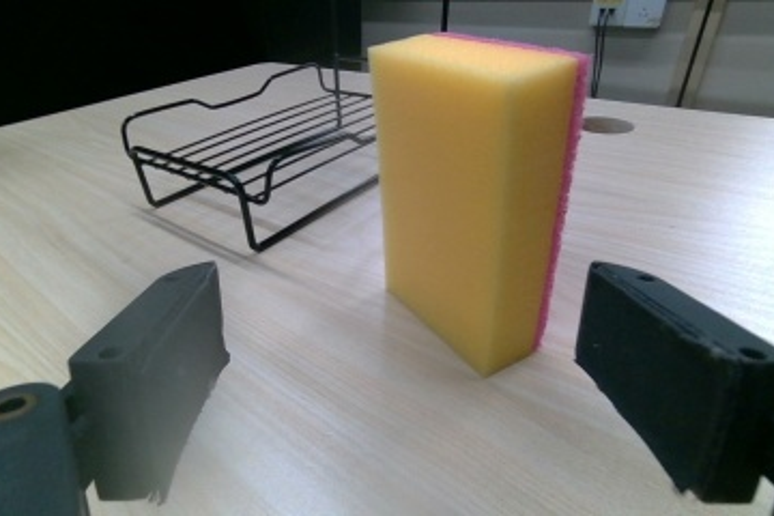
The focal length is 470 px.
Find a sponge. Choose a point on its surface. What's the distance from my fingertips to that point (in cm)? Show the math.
Where the fingertips would meet: pixel (395, 284), depth: about 11.2 cm
Sponge: pixel (478, 97), depth: about 12.7 cm
Ahead = object depth - fingertip depth = 12.7 - 11.2 = 1.5 cm
Right of the fingertips: about 2.4 cm
Down from the fingertips: about -5.0 cm
Total distance = sqrt(ahead^2 + right^2 + down^2) = sqrt(1.5^2 + 2.4^2 + (-5.0)^2) = 5.7 cm
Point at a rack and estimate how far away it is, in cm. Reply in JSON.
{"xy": [246, 158], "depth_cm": 38.7}
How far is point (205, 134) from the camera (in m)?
0.449
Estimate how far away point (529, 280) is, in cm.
15.9
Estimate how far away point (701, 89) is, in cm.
115.6
